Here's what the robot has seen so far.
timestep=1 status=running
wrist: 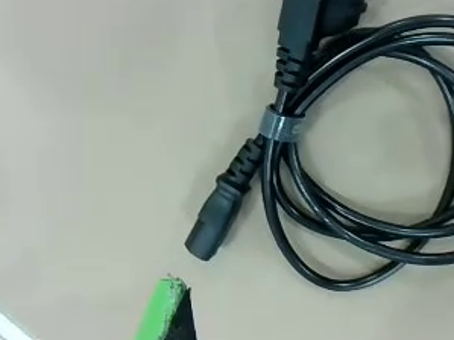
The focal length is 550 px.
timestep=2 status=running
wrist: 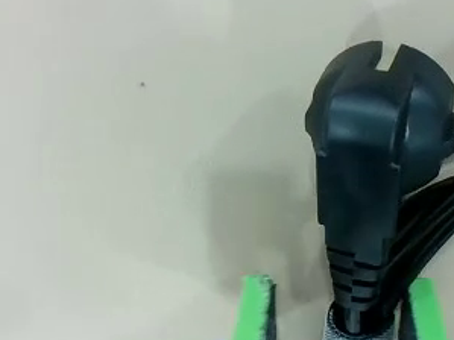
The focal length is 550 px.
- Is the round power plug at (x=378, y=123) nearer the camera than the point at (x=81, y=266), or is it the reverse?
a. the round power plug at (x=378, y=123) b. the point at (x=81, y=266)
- a
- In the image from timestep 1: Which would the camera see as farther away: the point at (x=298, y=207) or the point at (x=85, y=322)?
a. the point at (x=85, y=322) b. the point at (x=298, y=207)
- a
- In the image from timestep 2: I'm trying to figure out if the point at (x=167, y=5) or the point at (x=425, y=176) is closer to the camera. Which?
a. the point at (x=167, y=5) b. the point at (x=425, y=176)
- b
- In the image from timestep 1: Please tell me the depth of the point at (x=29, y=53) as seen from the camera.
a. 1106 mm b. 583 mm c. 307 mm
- c
